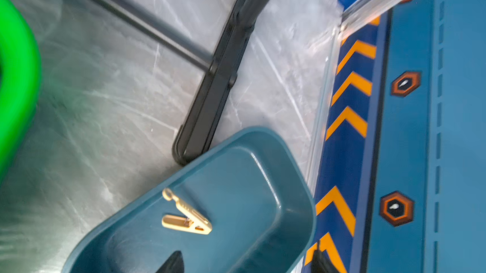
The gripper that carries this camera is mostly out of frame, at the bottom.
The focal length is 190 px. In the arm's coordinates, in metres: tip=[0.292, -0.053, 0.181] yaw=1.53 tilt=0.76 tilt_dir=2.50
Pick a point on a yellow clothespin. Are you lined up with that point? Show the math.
Yellow clothespin: at (187, 217)
Where the gripper would land if lowered straight down: (189, 213)
Error right in the picture ≈ 0.000 m
Error up in the picture ≈ -0.005 m
Picture right, in the arm's axes = (cos(yaw), sin(yaw)) = (cos(1.53), sin(1.53)) = (0.041, 0.999)
Picture up, in the arm's axes = (-sin(yaw), cos(yaw)) = (-0.999, 0.041)
Move = error right * picture right + error up * picture up = 0.000 * (0.041, 0.999) + (-0.005) * (-0.999, 0.041) = (0.005, 0.000) m
Target = tip + move = (0.292, -0.053) + (0.005, 0.000) = (0.297, -0.053) m
Length of the move = sqrt(0.005^2 + 0.000^2) = 0.005 m
Lined up (within 0.02 m)? 0.005 < 0.02, so yes
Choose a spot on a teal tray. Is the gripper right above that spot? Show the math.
Teal tray: at (246, 169)
Where the gripper would land if lowered straight down: (189, 213)
Error right in the picture ≈ 0.082 m
Error up in the picture ≈ 0.052 m
Picture right, in the arm's axes = (cos(yaw), sin(yaw)) = (cos(1.53), sin(1.53)) = (0.041, 0.999)
Picture up, in the arm's axes = (-sin(yaw), cos(yaw)) = (-0.999, 0.041)
Move = error right * picture right + error up * picture up = 0.082 * (0.041, 0.999) + 0.052 * (-0.999, 0.041) = (-0.049, 0.084) m
Target = tip + move = (0.292, -0.053) + (-0.049, 0.084) = (0.243, 0.031) m
Length of the move = sqrt((-0.049)^2 + 0.084^2) = 0.097 m
Lined up (within 0.02 m)? 0.097 >= 0.02, so no
